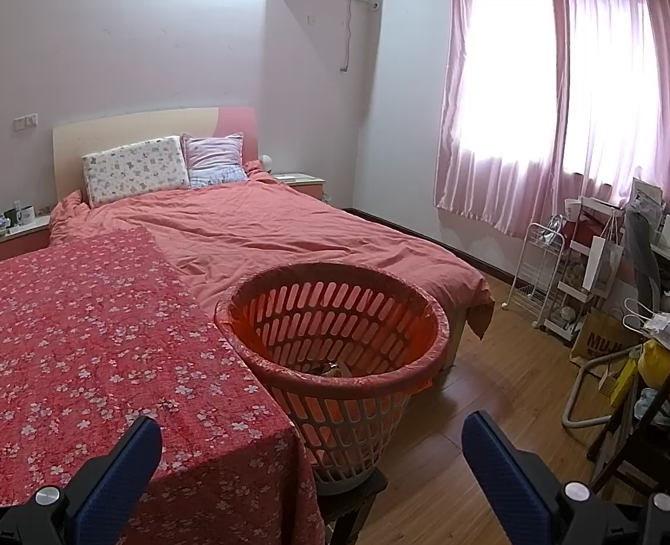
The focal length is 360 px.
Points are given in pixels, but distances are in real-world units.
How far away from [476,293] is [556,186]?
1.301m

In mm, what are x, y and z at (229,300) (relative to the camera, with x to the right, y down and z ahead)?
(-126, 32, 420)

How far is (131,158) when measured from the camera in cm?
194.1

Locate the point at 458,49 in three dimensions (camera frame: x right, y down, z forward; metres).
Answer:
(0.955, -1.733, 2.290)

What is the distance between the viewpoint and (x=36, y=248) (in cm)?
158.5

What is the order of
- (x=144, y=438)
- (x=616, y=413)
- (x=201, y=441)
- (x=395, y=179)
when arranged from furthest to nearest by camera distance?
1. (x=395, y=179)
2. (x=616, y=413)
3. (x=201, y=441)
4. (x=144, y=438)

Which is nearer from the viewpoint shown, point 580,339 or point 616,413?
point 616,413

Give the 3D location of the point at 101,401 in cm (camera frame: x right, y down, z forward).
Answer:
(-18.7, 9.8, 23.2)

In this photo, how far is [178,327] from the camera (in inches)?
13.52

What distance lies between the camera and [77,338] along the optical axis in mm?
304

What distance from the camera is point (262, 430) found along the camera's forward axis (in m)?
0.235

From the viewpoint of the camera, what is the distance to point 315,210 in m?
1.848

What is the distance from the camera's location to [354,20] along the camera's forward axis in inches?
110.72

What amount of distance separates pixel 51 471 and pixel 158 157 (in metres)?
2.286

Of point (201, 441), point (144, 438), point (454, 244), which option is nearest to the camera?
point (144, 438)

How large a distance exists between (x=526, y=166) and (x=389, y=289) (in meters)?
2.134

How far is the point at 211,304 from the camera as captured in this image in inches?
34.31

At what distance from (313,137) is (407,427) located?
2.580 m

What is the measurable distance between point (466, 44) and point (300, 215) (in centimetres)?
196.6

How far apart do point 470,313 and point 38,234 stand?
229.7 centimetres

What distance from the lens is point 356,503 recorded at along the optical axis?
1.552ft

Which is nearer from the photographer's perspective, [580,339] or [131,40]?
[580,339]

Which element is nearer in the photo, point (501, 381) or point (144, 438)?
point (144, 438)
